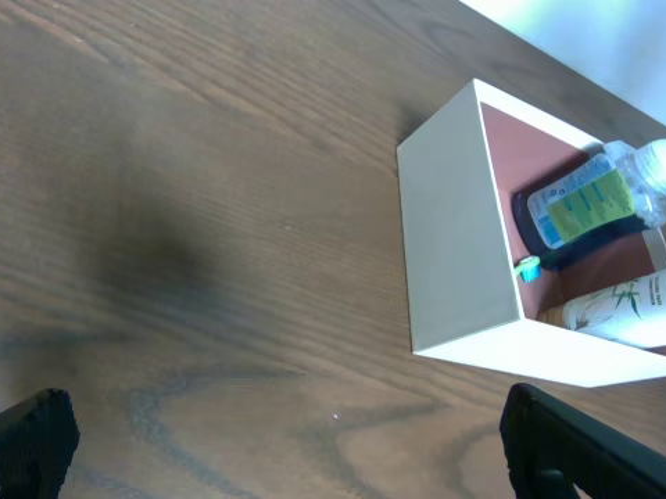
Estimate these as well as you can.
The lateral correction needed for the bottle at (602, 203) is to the right.
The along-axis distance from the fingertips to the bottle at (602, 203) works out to 0.269 m.
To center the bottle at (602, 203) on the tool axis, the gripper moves 0.262 m to the right and 0.052 m down.
